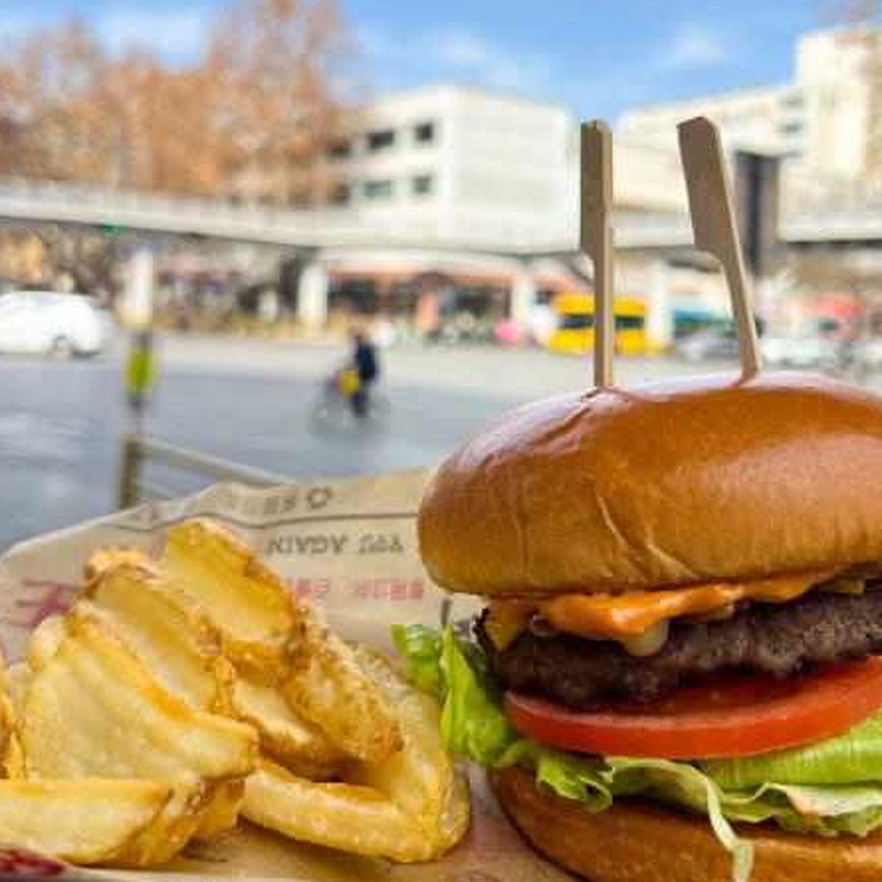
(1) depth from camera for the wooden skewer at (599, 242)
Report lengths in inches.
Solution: 15.4
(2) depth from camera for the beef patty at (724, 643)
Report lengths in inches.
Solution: 13.2
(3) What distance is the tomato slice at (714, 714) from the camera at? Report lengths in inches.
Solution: 13.0
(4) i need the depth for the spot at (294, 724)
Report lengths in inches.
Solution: 13.8
